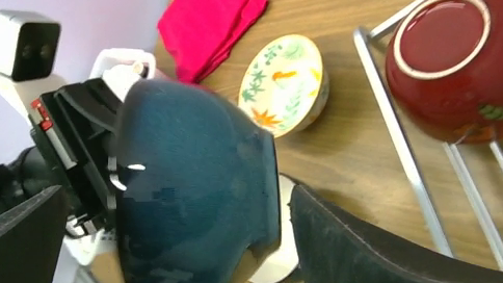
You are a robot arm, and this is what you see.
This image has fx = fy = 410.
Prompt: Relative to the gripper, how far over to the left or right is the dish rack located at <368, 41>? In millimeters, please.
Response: 157 mm right

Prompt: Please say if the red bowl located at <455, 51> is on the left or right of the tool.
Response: right

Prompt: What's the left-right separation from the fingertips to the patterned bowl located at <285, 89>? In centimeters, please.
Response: 12.1 cm right

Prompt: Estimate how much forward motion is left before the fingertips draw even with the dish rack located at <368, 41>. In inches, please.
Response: 8.2 in

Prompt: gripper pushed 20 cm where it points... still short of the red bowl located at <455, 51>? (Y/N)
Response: N

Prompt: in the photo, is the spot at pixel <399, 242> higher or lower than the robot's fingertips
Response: lower

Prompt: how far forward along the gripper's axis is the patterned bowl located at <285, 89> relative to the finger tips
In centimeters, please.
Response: 29.1 cm

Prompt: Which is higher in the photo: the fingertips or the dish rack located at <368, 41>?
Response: the dish rack located at <368, 41>

